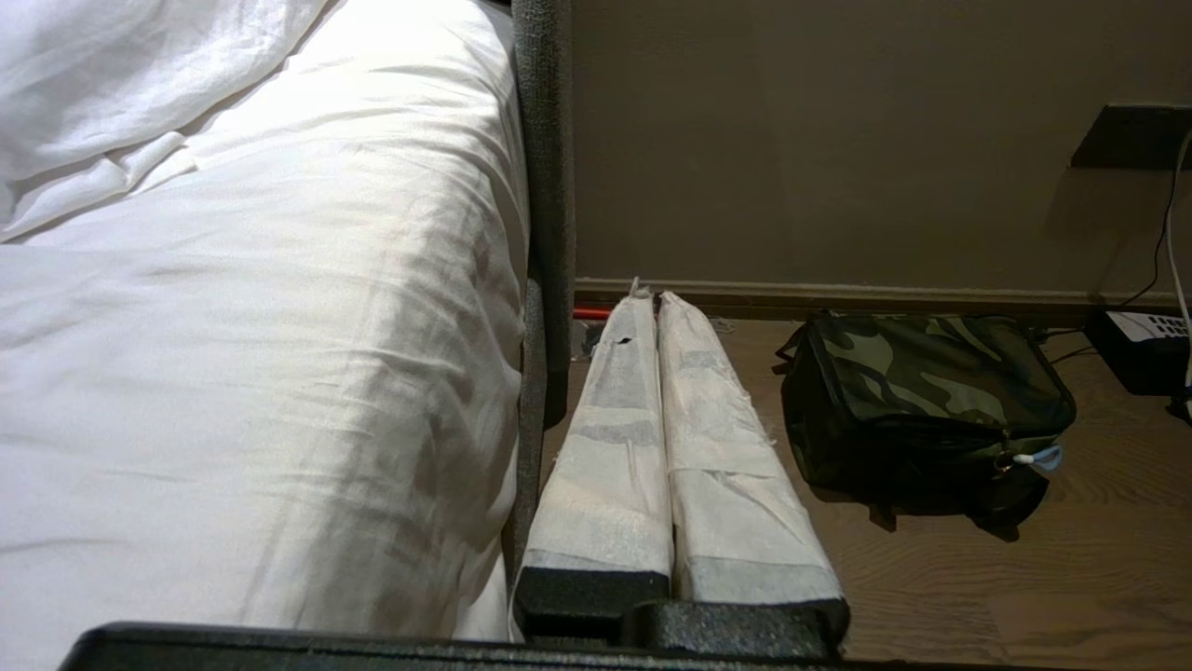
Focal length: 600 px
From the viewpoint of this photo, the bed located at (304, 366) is 243mm away.
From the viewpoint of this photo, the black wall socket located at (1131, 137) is 834mm away.
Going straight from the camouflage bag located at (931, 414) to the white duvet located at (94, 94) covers 830mm.
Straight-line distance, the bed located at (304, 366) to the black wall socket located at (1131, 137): 1090mm.
